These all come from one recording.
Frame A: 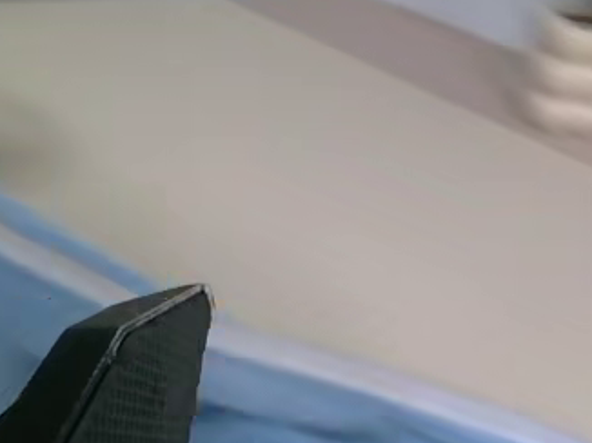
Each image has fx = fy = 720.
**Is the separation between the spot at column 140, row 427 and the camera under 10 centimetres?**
Yes.

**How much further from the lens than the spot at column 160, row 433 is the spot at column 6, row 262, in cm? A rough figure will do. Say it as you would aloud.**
Twenty-two centimetres.

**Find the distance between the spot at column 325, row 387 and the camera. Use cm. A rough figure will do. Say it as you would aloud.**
Twenty-six centimetres.

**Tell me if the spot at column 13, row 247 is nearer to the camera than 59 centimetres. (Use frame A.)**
Yes.

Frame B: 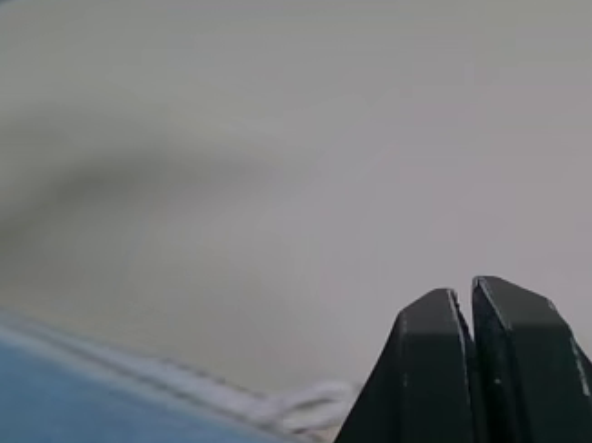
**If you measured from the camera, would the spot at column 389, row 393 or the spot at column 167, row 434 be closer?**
The spot at column 389, row 393.

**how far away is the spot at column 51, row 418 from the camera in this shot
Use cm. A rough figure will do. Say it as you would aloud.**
Twenty centimetres.

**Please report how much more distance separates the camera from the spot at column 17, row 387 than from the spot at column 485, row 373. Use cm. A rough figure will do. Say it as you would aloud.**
Fifteen centimetres.

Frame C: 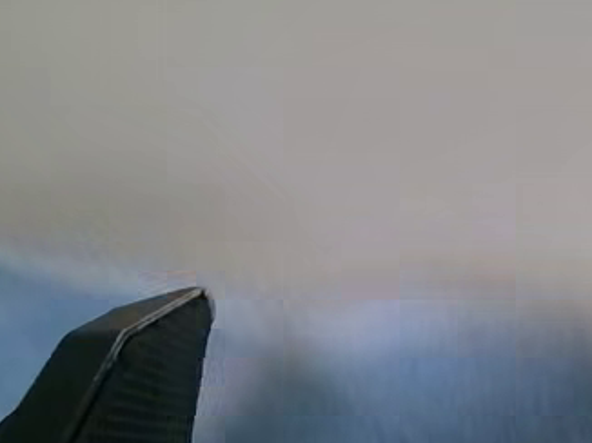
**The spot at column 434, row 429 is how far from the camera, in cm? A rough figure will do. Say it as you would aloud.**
Eleven centimetres.

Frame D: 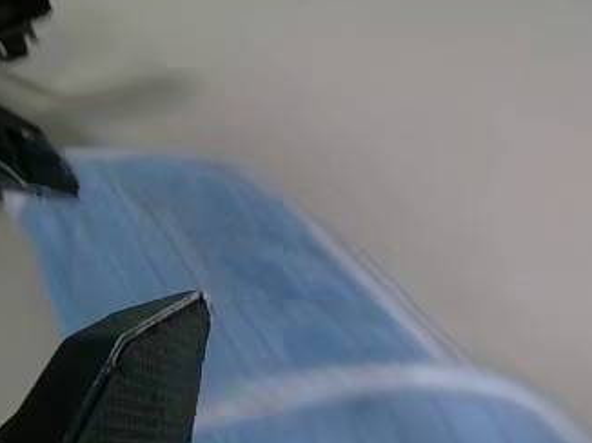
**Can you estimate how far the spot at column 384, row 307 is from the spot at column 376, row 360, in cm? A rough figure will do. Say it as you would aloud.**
Three centimetres.

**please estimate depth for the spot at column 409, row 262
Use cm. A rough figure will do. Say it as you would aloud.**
Twenty-seven centimetres.

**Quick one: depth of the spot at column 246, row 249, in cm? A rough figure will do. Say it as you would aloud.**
Twenty-seven centimetres.

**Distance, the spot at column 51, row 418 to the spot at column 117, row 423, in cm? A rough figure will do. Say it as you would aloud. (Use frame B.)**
Two centimetres.

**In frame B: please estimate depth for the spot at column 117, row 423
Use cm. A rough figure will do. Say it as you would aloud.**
Twenty centimetres.

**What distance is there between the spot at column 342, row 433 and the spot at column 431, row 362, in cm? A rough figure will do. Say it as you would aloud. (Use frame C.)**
Two centimetres.

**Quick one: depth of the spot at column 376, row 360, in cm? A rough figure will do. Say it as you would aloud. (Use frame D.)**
Twenty-three centimetres.

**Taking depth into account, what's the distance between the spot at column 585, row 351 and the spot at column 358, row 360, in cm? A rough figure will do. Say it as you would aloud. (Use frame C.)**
Four centimetres.

